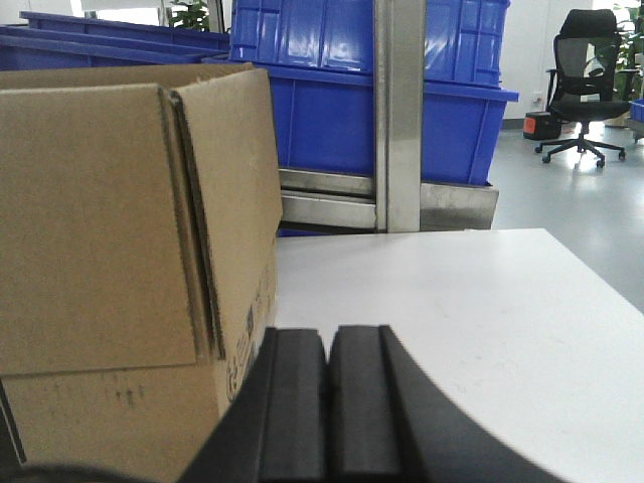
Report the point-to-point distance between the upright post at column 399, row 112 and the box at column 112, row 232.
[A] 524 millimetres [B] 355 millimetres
[A] 524 millimetres
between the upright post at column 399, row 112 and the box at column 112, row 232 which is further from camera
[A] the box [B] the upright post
[B] the upright post
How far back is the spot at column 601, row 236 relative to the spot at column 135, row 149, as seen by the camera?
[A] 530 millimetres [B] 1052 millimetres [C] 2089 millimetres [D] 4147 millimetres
[C] 2089 millimetres
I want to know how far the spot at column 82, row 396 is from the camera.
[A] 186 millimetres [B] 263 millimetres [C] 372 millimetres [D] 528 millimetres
[B] 263 millimetres
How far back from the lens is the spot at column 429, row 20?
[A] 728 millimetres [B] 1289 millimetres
[A] 728 millimetres
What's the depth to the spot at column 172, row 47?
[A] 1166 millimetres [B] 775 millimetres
[B] 775 millimetres
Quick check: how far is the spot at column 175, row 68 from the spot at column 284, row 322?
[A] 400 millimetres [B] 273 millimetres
[B] 273 millimetres
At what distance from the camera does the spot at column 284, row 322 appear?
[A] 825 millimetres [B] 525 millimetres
[B] 525 millimetres
